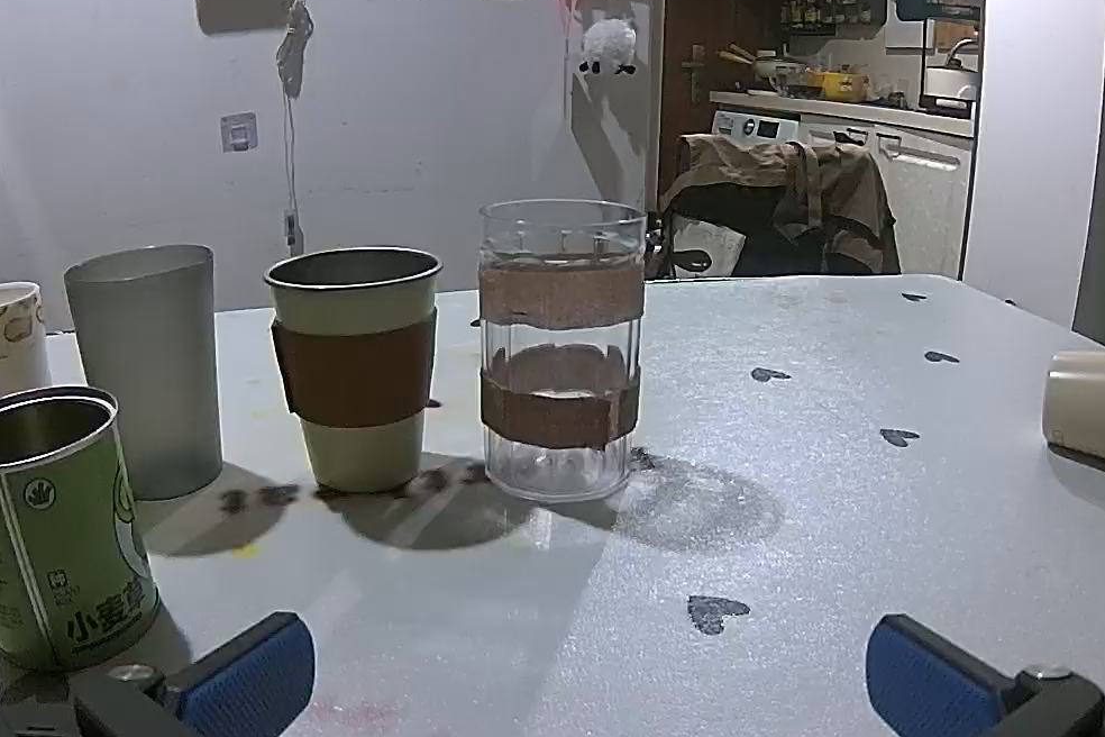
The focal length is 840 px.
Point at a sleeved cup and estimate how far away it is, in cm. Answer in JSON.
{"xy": [357, 383], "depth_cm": 36.7}
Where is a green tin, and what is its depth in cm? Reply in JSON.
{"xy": [47, 529], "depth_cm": 23.7}
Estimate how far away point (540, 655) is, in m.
0.285
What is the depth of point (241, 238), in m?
1.211
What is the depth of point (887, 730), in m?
0.248
